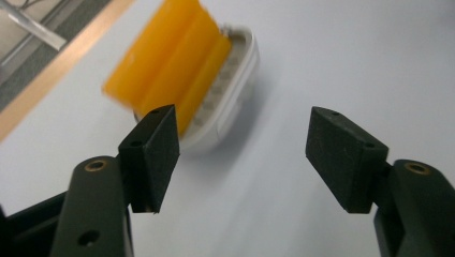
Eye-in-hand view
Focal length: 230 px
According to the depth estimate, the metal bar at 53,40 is 54.7 inches from the camera.
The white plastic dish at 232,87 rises 1.9 inches from the table.
